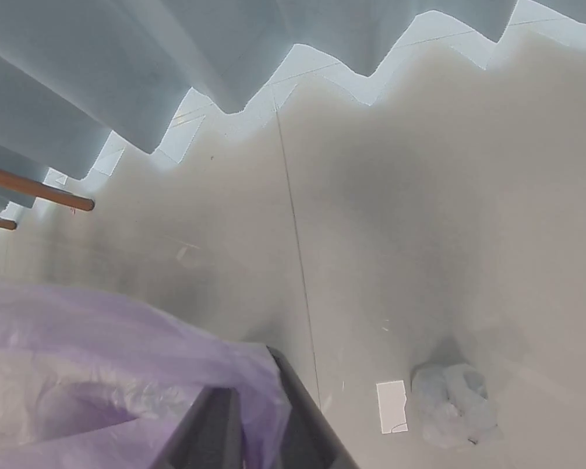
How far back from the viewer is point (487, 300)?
33.7cm

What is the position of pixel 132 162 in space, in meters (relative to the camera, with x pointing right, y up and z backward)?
(-0.313, 0.138, -0.527)

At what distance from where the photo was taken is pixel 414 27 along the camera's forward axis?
422 mm

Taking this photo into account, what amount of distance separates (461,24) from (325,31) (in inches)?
9.89

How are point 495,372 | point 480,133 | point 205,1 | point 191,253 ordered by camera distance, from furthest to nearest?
1. point 191,253
2. point 480,133
3. point 495,372
4. point 205,1

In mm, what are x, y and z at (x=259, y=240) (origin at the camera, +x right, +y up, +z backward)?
(-47, -9, -428)

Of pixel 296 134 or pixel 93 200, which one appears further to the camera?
pixel 93 200

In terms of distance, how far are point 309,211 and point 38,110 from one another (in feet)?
1.595

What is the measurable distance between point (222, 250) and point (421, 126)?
13.34 inches

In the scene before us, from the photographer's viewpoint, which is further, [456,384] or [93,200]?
[93,200]

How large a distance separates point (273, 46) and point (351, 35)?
122 mm

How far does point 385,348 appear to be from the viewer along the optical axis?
360 millimetres

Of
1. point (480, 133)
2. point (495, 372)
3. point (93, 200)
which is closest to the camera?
point (495, 372)

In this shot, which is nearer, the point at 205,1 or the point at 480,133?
the point at 205,1

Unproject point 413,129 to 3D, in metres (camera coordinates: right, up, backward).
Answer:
(0.172, 0.144, -0.398)

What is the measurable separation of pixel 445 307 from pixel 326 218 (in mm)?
189

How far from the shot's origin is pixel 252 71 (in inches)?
15.28

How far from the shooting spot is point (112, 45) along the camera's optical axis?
12.27 inches

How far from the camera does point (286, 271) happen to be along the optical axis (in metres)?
0.410

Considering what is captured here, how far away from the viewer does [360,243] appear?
0.391 meters

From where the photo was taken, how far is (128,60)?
0.345m

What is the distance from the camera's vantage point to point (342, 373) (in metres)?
0.368

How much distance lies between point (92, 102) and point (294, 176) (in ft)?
1.007
